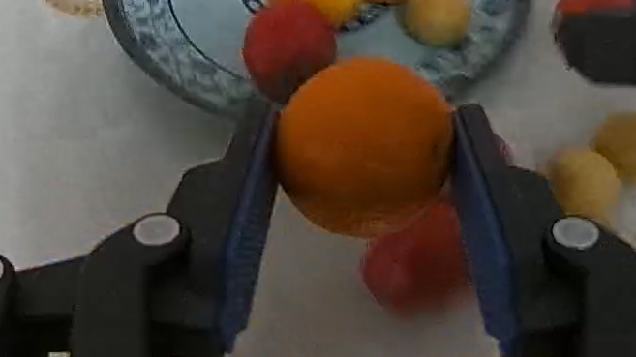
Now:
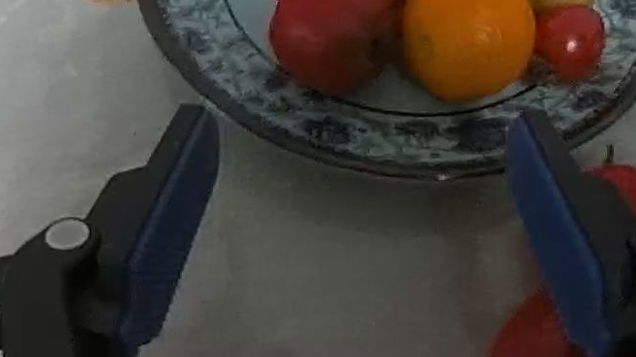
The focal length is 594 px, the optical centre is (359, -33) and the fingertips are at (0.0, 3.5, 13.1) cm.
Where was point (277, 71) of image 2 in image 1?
[208, 62]
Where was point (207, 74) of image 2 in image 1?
[158, 66]
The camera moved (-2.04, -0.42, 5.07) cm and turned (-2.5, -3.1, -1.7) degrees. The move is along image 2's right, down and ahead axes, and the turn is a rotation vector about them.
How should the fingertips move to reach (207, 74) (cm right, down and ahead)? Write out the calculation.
Same point in image 1: (158, 66)
Lens distortion: small
Corrected for the turn = (158, 66) rotated by (2.5, 3.1, 1.7) degrees = (192, 33)
Disparity in y = 33 - 74 = -41 px
Pixels from centre = 33 - (-33) = 66 px
Depth = (focal length · move down - pixels from centre · move ahead) / disparity = (594 · (-0.42) - 66 · 5.07) / (-41) = (-249.48 - 334.62) / (-41) = -584.1 / (-41) = 14.2 cm
Right of the camera ≈ -3.7 cm
Down from the camera ≈ 2.7 cm
From the fingertips = (right, down, depth) - fingertips = (-3.7, 2.7, 14.2) - (0.0, 3.5, 13.1) = (-3.7, -0.8, 1.1) cm
Between the fingers? maybe
